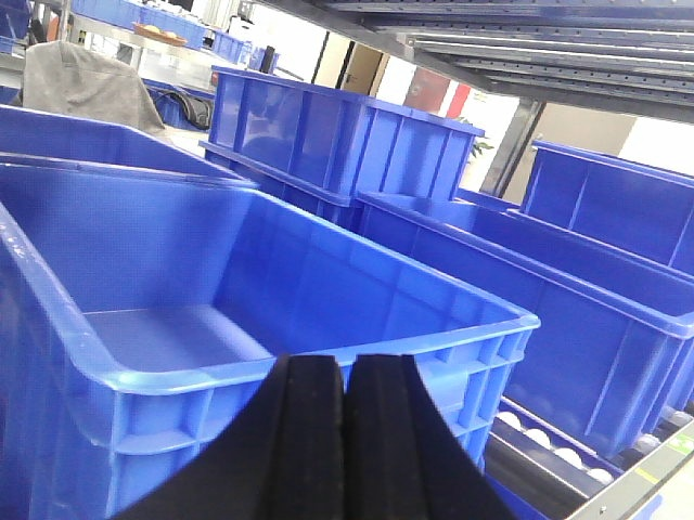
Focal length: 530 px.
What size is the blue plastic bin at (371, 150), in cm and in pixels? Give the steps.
Physical span ≈ 48.1 cm
Endpoints: (214, 115), (462, 170)
Span in pixels = √((462 - 214)² + (170 - 115)²) = 254 px
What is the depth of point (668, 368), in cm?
54.0
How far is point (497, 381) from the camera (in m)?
0.381
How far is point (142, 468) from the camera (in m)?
0.205
